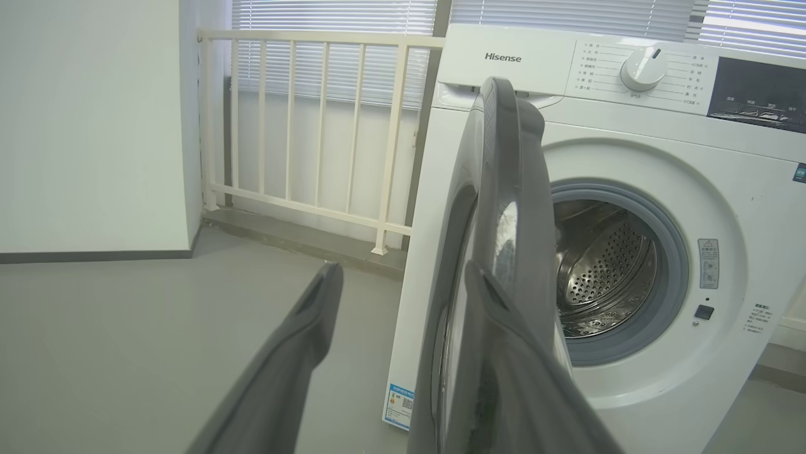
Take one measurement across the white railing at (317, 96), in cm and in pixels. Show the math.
True size ≈ 86.0 cm
Edge pixels: (310, 213), (321, 32)
Size in the image = sqrt((321 - 310)^2 + (213 - 32)^2) = 181 px
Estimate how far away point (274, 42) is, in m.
1.466
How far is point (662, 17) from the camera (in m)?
1.155
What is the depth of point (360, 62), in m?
1.391
